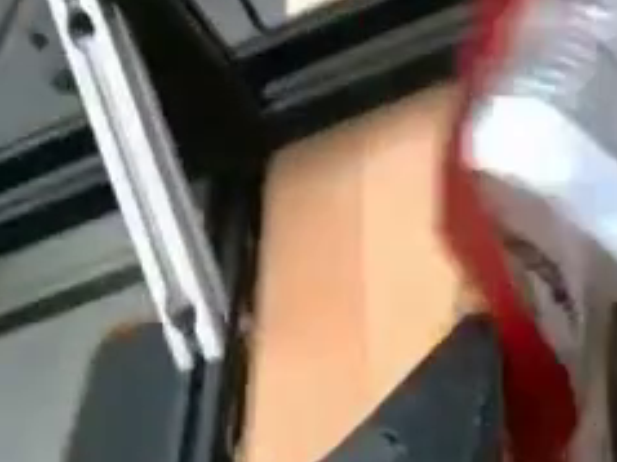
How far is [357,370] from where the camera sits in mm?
279

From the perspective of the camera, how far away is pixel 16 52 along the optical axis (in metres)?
2.793

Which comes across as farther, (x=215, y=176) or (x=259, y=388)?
(x=215, y=176)

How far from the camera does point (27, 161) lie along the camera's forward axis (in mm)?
455

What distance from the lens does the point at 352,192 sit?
1.108 feet

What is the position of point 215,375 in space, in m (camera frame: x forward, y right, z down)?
(0.306, -0.031, 0.050)

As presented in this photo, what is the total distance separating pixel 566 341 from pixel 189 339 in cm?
23.1

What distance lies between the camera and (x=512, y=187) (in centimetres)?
9.1

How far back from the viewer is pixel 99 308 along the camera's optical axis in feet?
5.780

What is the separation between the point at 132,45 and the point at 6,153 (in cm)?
16.2

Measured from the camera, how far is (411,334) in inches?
10.84

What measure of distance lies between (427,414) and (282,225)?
0.910 ft

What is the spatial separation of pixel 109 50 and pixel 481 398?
0.272 metres

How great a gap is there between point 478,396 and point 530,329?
2.5cm

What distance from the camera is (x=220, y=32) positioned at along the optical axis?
382mm

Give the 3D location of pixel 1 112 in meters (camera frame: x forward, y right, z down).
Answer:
(2.559, -0.844, -0.338)

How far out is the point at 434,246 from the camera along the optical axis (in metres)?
0.295

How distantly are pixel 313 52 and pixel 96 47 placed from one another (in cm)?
10.7

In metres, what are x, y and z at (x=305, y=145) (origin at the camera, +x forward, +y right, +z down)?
(0.375, 0.000, -0.038)
